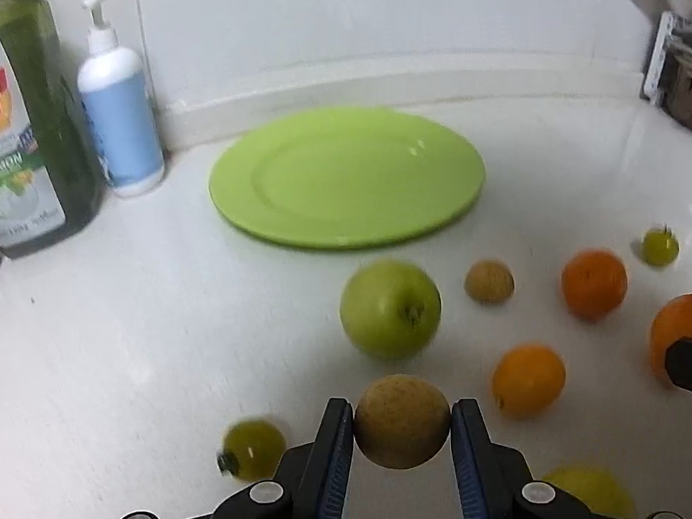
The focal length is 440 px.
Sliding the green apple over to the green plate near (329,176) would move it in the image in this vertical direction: up.
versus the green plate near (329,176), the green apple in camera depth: closer
